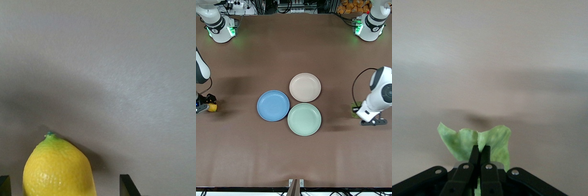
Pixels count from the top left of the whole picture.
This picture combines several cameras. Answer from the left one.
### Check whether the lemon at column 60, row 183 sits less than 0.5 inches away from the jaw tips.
No

